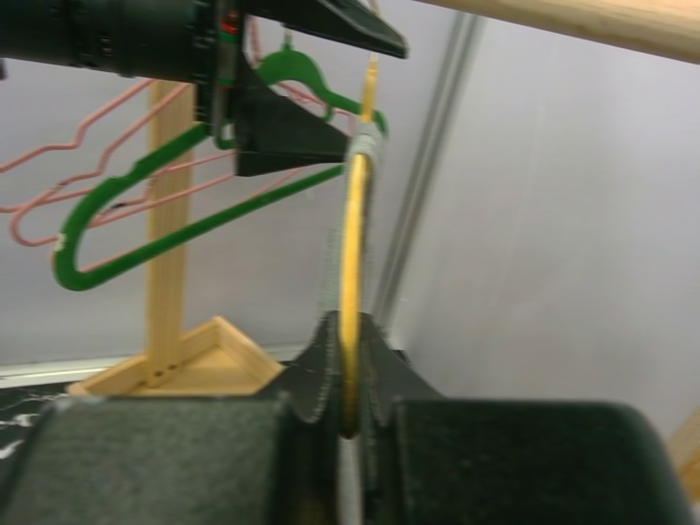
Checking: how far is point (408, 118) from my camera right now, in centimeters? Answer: Around 64.6 centimeters.
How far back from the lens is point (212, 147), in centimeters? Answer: That's 56.7 centimeters.
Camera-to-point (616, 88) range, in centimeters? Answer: Around 39.7 centimeters.
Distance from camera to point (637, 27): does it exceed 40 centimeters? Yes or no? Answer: No.
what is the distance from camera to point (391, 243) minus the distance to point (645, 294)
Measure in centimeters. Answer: Approximately 39.0 centimeters.
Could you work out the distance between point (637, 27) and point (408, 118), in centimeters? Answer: 46.2 centimeters
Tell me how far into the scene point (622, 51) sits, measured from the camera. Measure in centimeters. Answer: 39.1 centimeters or so.
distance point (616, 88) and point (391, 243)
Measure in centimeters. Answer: Roughly 43.0 centimeters in a straight line.
